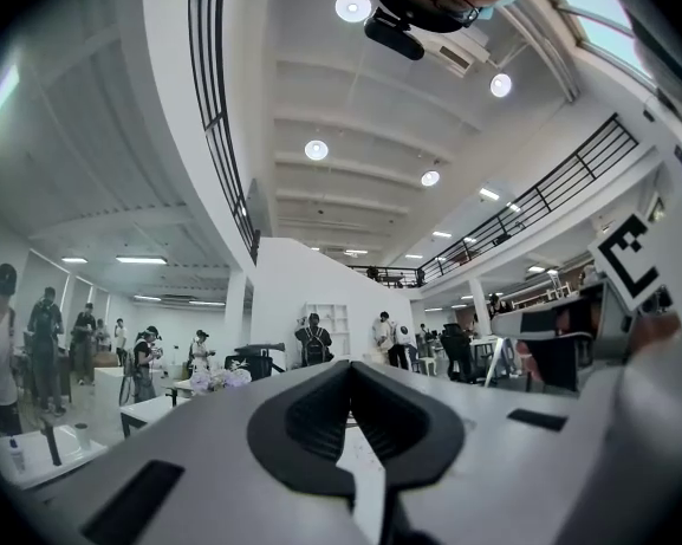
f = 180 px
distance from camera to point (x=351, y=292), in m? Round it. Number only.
4.54
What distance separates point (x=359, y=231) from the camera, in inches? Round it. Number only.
358
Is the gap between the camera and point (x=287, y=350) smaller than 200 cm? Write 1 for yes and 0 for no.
0
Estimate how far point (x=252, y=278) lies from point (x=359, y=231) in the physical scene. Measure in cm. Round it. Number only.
646
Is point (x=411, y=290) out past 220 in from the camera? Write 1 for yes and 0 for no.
1
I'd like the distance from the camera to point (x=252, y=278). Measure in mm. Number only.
3832
